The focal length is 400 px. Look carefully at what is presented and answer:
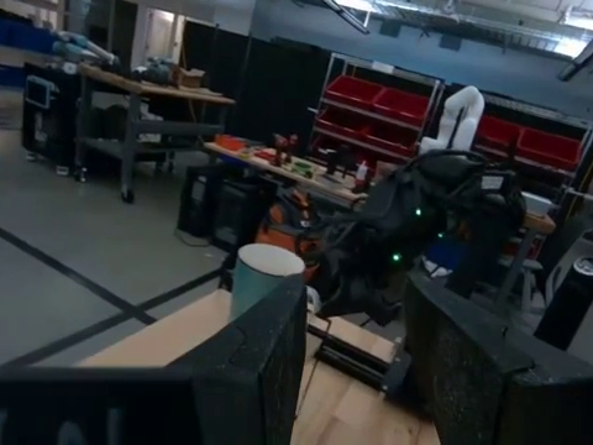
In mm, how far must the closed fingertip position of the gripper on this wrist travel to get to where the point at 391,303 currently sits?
385

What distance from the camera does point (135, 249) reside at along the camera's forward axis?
2.858m

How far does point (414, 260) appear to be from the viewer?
487 millimetres

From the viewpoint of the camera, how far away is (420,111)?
13.374ft

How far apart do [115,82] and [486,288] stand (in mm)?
3288

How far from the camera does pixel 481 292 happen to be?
278.4cm

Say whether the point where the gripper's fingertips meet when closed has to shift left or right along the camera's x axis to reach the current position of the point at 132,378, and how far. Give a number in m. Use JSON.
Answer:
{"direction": "left", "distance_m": 0.033}

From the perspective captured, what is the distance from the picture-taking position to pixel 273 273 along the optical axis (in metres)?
0.511

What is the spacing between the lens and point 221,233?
3.149m

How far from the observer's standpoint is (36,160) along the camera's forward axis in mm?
4054

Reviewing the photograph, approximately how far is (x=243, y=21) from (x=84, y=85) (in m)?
2.491

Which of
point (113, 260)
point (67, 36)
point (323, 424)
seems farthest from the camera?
point (67, 36)

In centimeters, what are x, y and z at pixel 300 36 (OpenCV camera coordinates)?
(6.1, -236.0, 509.4)

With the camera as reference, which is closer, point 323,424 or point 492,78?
point 323,424

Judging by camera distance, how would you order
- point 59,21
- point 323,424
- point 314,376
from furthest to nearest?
point 59,21 → point 314,376 → point 323,424

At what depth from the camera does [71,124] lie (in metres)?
3.629

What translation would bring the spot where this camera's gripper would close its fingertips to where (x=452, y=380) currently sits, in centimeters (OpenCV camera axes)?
(1.2, 1.0, -3.4)

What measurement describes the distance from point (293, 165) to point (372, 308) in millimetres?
2877

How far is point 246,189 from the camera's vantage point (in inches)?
118.07

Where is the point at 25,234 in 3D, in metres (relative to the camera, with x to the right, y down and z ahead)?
(-1.747, 0.077, 2.701)

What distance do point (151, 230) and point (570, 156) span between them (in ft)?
12.337

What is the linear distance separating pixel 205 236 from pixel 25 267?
1196 mm

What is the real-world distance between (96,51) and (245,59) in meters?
1.509

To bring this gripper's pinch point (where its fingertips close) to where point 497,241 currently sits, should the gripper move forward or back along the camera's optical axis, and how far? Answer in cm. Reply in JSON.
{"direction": "forward", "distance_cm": 55.2}

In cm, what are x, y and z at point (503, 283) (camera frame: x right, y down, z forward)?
(143.9, 42.6, 267.1)

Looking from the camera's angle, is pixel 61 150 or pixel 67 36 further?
pixel 61 150

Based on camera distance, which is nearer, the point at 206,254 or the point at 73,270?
the point at 73,270
